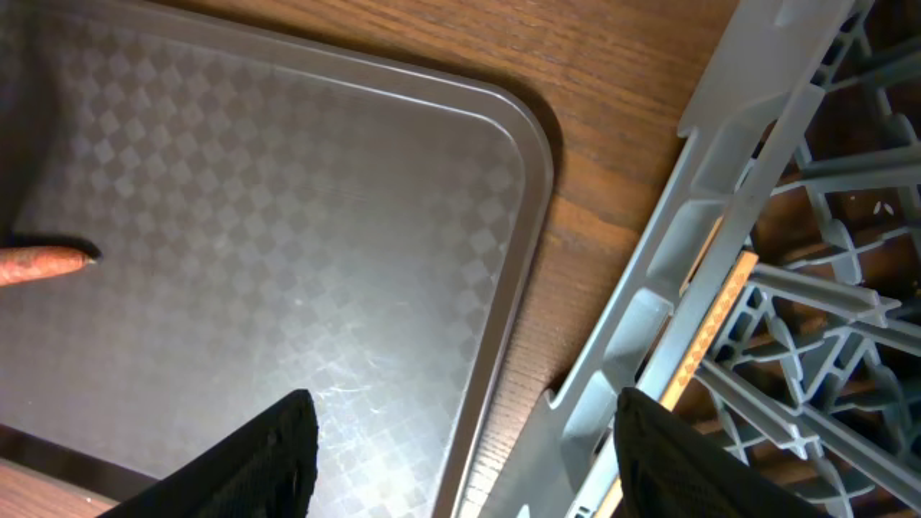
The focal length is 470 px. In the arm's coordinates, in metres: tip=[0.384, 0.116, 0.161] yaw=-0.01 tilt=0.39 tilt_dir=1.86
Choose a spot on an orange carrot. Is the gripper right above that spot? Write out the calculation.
Orange carrot: pixel (33, 264)
Where the gripper would land: (493, 303)
Offset right in the picture ≈ -0.278 m
Offset up in the picture ≈ 0.019 m
Picture right, in the arm's axes = (cos(yaw), sin(yaw)) = (cos(-0.01), sin(-0.01)) = (1.000, -0.010)
Picture up, in the arm's axes = (-sin(yaw), cos(yaw)) = (0.010, 1.000)
Move = offset right * picture right + offset up * picture up = -0.278 * (1.000, -0.010) + 0.019 * (0.010, 1.000) = (-0.278, 0.022) m
New position = tip + move = (0.384, 0.116) + (-0.278, 0.022) = (0.106, 0.138) m
Length of the move = sqrt((-0.278)^2 + 0.022^2) = 0.279 m
Lined up (within 0.02 m)? 0.279 >= 0.02, so no
